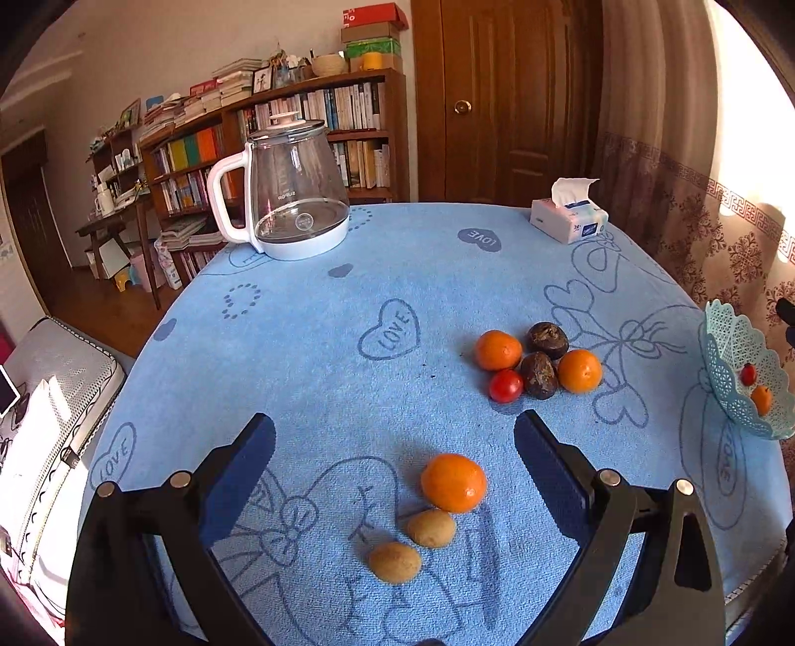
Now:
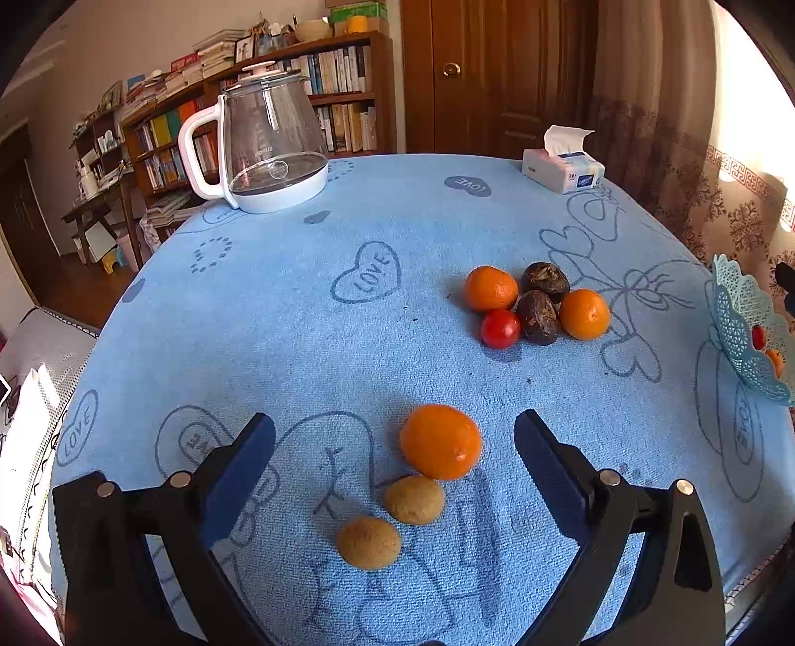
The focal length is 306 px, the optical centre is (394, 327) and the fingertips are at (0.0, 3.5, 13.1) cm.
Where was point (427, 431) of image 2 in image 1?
[442, 472]
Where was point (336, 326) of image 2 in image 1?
[363, 381]
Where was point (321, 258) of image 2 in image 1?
[346, 315]
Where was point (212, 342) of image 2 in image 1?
[247, 389]
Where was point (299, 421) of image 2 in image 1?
[335, 463]
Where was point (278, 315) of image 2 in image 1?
[310, 368]
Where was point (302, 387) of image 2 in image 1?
[336, 435]
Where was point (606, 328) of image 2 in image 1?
[599, 381]
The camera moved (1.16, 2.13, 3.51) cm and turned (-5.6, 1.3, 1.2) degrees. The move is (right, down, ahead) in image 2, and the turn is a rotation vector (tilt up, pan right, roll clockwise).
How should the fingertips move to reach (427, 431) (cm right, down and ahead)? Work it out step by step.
In image 1: (442, 472)
Lens distortion: too large to triangulate
Depth by eye ≈ 13.8 cm
Right of the camera ≈ 1.6 cm
Down from the camera ≈ 4.9 cm
From the fingertips = (right, down, depth) - fingertips = (1.6, 4.9, 13.8) - (0.0, 3.5, 13.1) = (1.6, 1.4, 0.7) cm
Is that point where the fingertips would close? maybe
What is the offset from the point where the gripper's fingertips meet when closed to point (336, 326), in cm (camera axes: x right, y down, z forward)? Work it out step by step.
In image 1: (363, 381)
Lens distortion: small
Without the rotation = (363, 381) rotated by (5.6, -1.3, -1.2) degrees = (357, 351)
Parallax in y = 351 - 326 = 25 px
Pixels from centre = 351 - 327 = 24 px
Depth = (focal length * move down - pixels from centre * move ahead) / parallax = (306 * 2.13 - 24 * 3.51) / 25 = (651.78 - 84.24) / 25 = 567.54 / 25 = 22.7 cm
Right of the camera = (x - centre x) * depth / focal length = (336 - 394) * 22.7 / 306 = -4.3 cm
Down from the camera = (y - centre y) * depth / focal length = (326 - 327) * 22.7 / 306 = -0.1 cm
From the fingertips = (right, down, depth) - fingertips = (-4.3, -0.1, 22.7) - (0.0, 3.5, 13.1) = (-4.3, -3.6, 9.6) cm
Is that point where the fingertips would close? no
